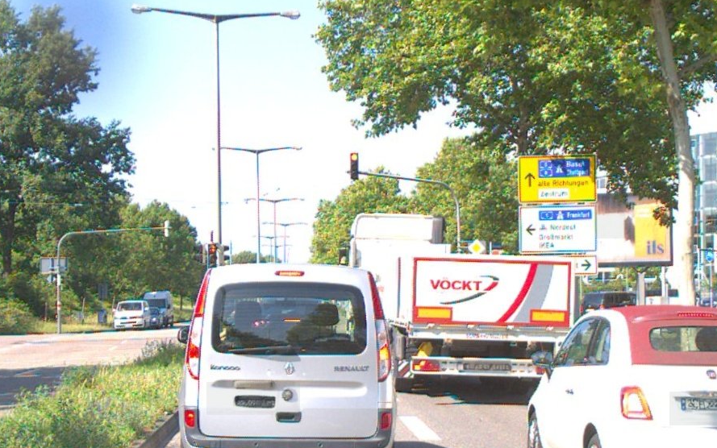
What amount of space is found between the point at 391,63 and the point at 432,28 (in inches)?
68.1

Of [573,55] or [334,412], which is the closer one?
[334,412]

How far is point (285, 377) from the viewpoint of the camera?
32.4 ft

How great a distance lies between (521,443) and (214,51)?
2879cm

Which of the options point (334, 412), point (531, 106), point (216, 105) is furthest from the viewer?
point (216, 105)

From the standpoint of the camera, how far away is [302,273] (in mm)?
10000

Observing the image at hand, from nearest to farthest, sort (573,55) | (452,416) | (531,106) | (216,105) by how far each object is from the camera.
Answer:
(452,416) → (573,55) → (531,106) → (216,105)

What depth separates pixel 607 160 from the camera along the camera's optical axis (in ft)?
119

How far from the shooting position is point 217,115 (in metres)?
41.3

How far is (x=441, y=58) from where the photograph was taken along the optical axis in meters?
33.7

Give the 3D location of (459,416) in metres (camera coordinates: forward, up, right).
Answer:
(17.49, -2.49, 1.35)

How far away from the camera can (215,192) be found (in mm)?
41107

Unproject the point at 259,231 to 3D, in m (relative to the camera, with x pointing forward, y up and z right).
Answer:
(77.29, -0.42, -5.90)

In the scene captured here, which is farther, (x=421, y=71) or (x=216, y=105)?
(x=216, y=105)

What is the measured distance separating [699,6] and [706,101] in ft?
44.5

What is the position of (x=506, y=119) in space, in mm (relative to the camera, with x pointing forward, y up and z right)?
(37481, 2828, 4198)

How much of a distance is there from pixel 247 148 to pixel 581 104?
43.3 m

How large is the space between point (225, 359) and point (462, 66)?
79.8 feet

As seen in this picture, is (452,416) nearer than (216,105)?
Yes

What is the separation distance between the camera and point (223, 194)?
41322 millimetres

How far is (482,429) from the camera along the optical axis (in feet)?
51.7

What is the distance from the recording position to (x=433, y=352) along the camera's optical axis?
68.2 ft

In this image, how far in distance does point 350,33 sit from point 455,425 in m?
20.4
